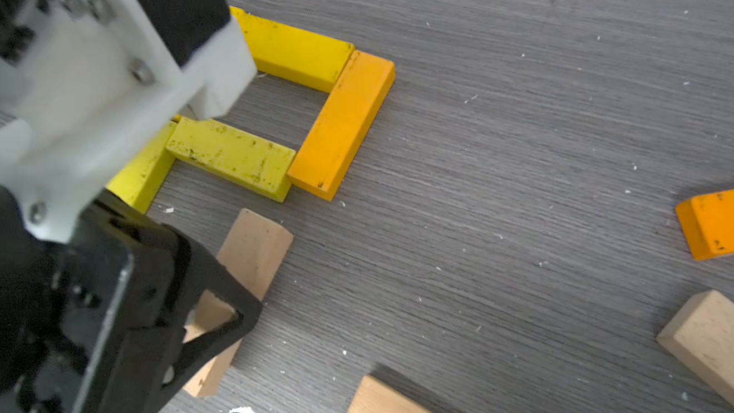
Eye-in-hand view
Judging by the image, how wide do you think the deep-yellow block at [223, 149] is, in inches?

1.2

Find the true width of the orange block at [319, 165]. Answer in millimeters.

32

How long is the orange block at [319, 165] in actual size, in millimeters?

94

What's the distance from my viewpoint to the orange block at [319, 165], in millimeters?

228

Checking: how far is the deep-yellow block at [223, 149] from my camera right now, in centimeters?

24.5

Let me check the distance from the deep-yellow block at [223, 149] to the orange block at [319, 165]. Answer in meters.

0.068

